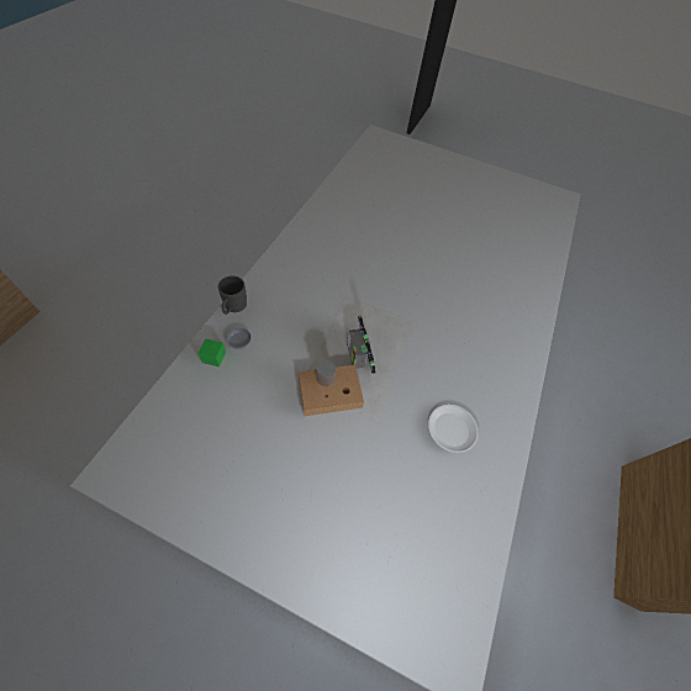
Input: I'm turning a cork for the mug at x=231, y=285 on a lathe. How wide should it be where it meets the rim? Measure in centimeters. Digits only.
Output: 6.8
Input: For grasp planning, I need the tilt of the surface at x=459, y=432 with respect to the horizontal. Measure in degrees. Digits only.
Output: 0
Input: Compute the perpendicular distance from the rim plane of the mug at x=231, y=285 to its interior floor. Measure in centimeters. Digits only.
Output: 8.0
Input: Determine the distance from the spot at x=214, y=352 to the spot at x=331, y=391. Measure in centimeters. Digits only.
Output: 33.1
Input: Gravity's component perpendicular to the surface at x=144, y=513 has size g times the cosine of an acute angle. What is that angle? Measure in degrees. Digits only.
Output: 0
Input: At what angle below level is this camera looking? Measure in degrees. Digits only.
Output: 57
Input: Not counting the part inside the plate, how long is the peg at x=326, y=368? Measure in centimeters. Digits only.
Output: 5.4
